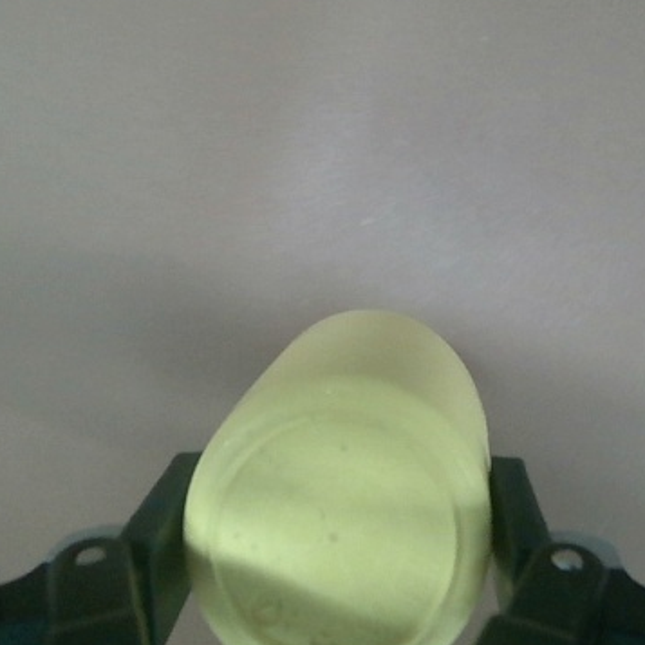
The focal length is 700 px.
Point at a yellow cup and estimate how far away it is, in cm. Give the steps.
Position in the image: (336, 523)
Endpoints: (190, 488), (486, 488)
Span in pixels = 486 - 190 = 296 px
Actual span ≈ 5.2 cm
Distance = focal length · actual span / span in pixels = 700 · 5.2 / 296 = 12.3 cm
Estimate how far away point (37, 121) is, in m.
0.294
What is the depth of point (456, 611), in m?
0.119
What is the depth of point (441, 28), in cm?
29.7
